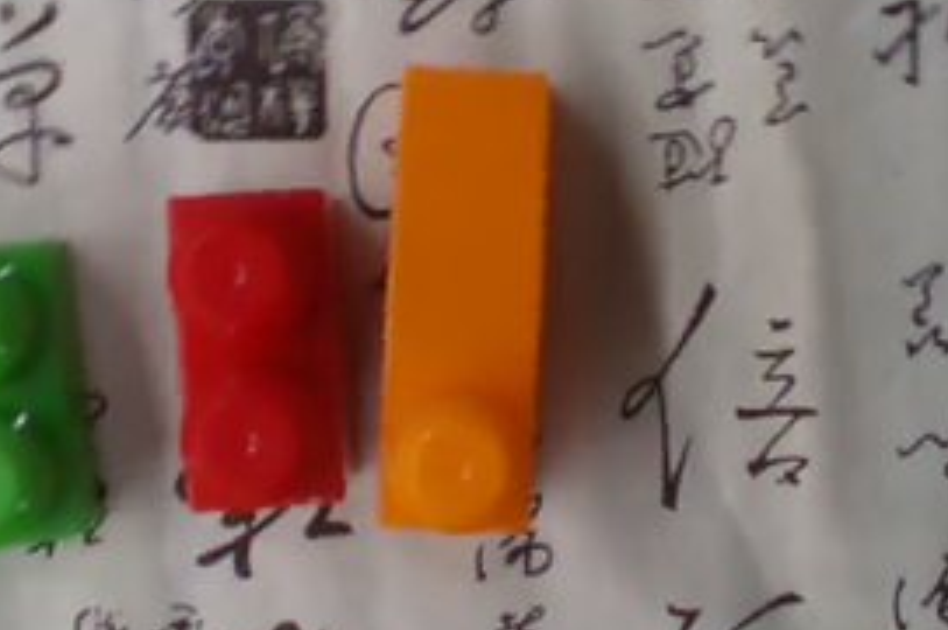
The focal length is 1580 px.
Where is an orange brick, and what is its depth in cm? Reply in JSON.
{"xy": [463, 320], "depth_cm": 31.4}
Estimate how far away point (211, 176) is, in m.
0.347
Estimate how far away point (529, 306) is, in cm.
31.6
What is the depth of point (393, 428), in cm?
31.0
